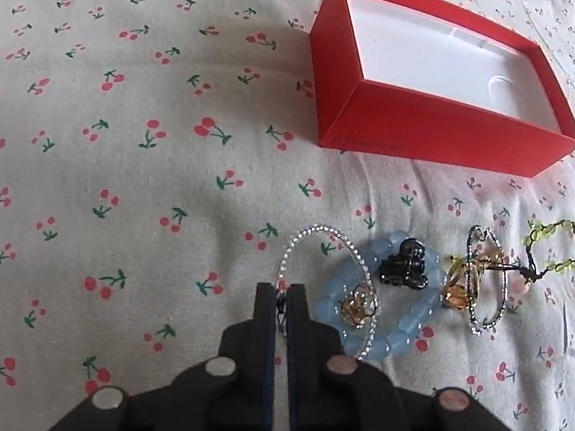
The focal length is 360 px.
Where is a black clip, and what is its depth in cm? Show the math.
Pixel: (404, 269)
Edge pixels: (402, 240), (402, 286)
Size in the image = 286 - 240 = 46 px
True size ≈ 2.2 cm
Distance from the camera = focal length * true size / size in the image = 360 * 2.2 / 46 = 17.2 cm
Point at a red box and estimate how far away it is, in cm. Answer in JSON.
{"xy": [435, 127], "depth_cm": 17.4}
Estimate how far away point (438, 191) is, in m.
0.198
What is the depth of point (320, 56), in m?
0.199
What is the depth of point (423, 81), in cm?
18.5
